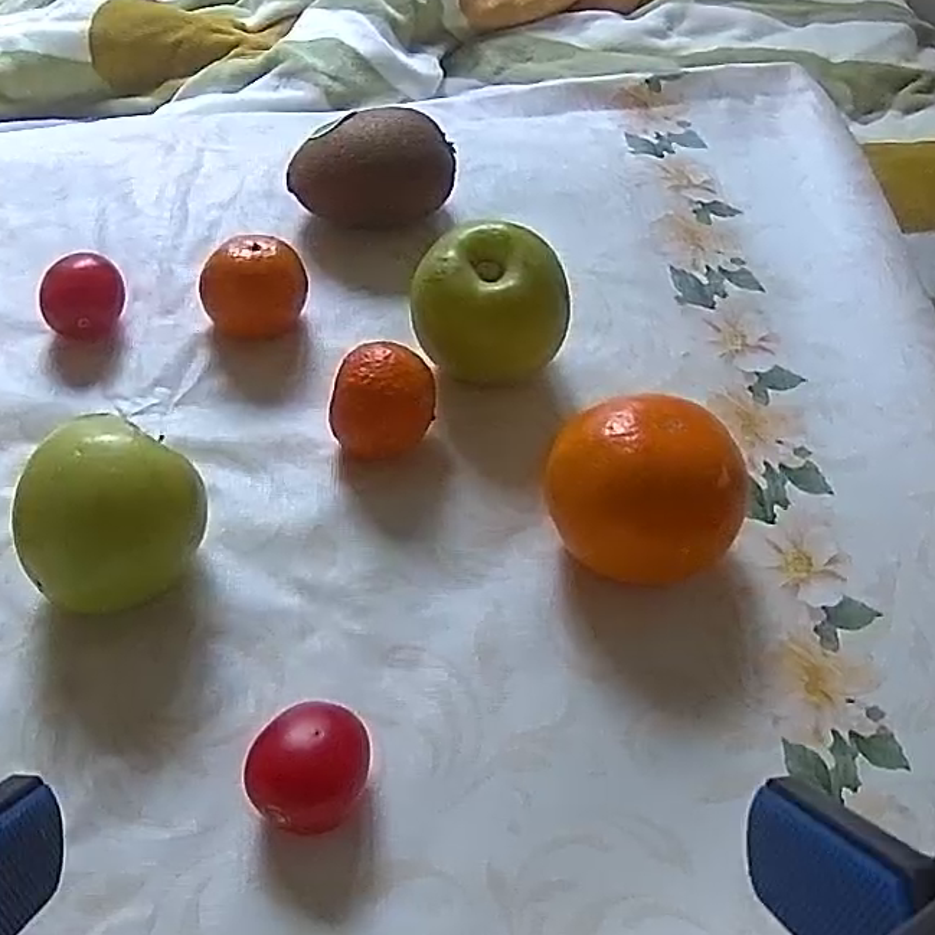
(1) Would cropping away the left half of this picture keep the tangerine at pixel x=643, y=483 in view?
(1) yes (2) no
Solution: 1
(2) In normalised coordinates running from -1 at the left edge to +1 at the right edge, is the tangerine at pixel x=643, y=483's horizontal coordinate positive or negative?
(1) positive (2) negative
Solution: 1
